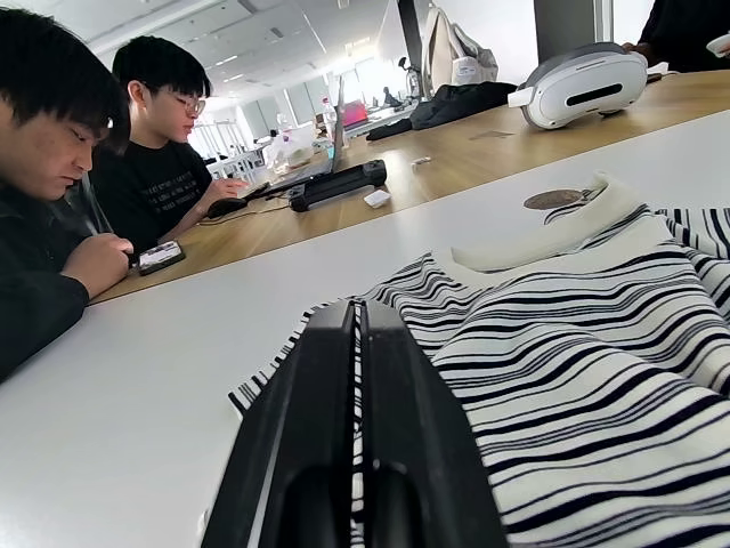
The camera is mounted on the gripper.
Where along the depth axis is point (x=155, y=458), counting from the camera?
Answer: ~20.1 cm
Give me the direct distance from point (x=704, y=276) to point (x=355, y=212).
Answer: ~43.3 cm
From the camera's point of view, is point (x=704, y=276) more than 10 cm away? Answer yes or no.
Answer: yes
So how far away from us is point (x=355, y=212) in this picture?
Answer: ~55.0 cm
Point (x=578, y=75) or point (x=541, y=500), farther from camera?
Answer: point (x=578, y=75)
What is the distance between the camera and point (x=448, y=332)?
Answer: ~21.5 cm
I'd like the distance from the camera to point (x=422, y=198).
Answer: ~51.2 cm
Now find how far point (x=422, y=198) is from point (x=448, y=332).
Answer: ~34.2 cm
